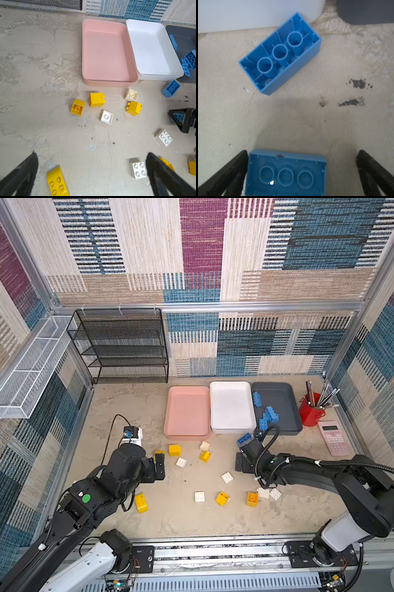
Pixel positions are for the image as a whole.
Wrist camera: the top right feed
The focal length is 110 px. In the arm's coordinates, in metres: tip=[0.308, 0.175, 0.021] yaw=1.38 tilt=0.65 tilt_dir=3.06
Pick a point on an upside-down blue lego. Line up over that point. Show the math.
Upside-down blue lego: pixel (285, 173)
Spot straight below the gripper: (301, 159)
Offset right in the image ≈ -0.013 m
Offset up in the image ≈ -0.011 m
Image right, in the arm's axes = (cos(yaw), sin(yaw)) = (cos(1.38), sin(1.38)) = (0.190, 0.982)
Image up, in the arm's axes = (-sin(yaw), cos(yaw)) = (-0.982, 0.190)
Move = offset right × image right + offset up × image up = -0.013 × (0.190, 0.982) + (-0.011) × (-0.982, 0.190) = (0.008, -0.015) m
Target = tip + move = (0.308, 0.175) + (0.008, -0.015) = (0.316, 0.160) m
Length of the move = √(0.008² + (-0.015)²) = 0.017 m
Lined up before moving (within 0.02 m)? 0.017 < 0.02, so yes
